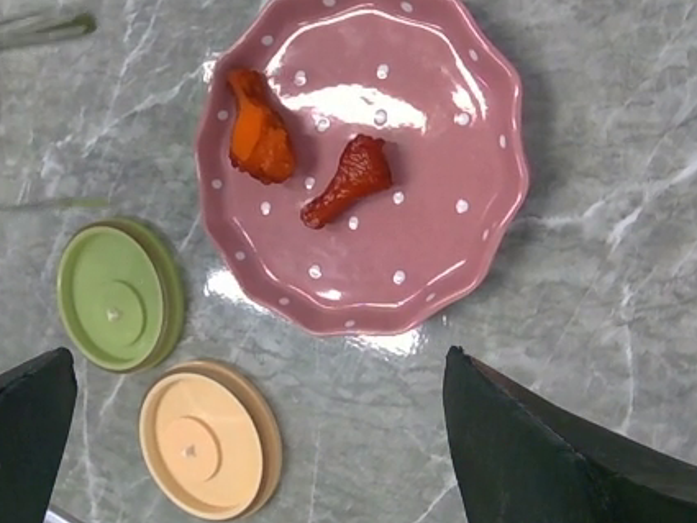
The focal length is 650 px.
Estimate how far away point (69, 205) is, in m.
0.493
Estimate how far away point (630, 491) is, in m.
0.071
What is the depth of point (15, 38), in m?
0.497
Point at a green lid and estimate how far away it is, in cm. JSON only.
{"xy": [122, 304], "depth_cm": 46.3}
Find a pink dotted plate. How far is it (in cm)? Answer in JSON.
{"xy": [361, 51], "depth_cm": 35.0}
